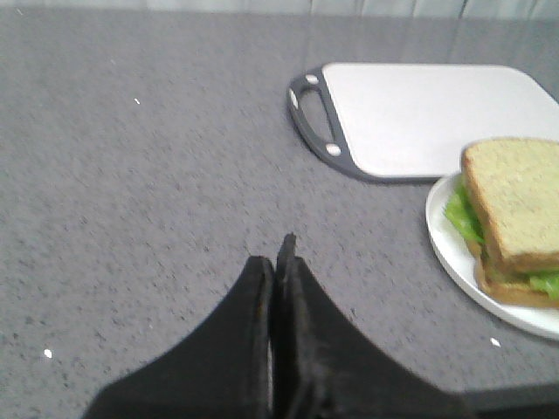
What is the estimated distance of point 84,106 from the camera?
506mm

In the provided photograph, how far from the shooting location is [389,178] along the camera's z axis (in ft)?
1.43

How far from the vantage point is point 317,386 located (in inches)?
2.45

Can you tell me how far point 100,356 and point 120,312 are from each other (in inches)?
1.33

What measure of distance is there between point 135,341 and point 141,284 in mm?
48

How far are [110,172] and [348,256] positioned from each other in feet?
0.80

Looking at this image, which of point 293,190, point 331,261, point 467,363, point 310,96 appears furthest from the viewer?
point 310,96

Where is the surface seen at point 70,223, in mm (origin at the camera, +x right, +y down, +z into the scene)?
(-182, 29, 374)

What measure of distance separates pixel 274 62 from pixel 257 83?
6.7cm

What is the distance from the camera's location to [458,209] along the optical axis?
0.38m

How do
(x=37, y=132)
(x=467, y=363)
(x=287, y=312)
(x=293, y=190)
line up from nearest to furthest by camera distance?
1. (x=287, y=312)
2. (x=467, y=363)
3. (x=293, y=190)
4. (x=37, y=132)

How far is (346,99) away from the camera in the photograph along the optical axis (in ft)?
1.79

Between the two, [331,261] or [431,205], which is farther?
[431,205]

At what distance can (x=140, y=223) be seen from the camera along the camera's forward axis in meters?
0.38

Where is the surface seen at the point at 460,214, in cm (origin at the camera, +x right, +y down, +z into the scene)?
(15.8, 2.1, 37.6)

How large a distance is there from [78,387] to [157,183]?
7.67 inches

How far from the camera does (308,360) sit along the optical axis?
0.231 ft

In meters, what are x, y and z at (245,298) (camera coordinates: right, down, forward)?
(-0.008, 0.024, 0.096)

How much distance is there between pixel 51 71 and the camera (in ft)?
1.84

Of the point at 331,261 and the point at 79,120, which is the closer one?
the point at 331,261

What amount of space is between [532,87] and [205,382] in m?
0.66

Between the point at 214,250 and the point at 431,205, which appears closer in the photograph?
the point at 214,250

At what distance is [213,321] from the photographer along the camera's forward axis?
8.5cm
